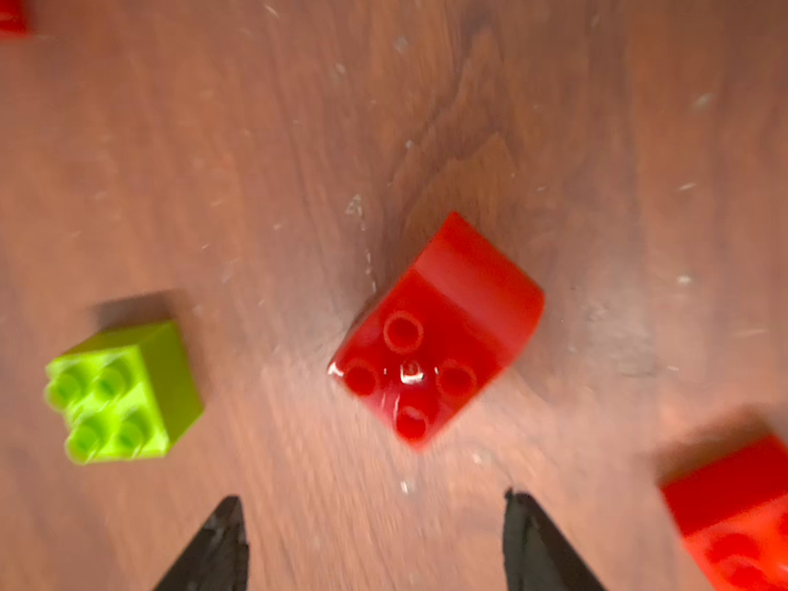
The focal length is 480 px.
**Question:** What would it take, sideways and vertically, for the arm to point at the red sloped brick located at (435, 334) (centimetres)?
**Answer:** 1.2 to the right, then 2.1 up

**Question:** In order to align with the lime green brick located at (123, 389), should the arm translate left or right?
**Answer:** left

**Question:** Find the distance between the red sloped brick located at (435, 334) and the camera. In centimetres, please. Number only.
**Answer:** 11.2

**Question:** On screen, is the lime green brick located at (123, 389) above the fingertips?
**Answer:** yes

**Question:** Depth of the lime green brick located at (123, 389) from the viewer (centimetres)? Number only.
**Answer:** 13.6

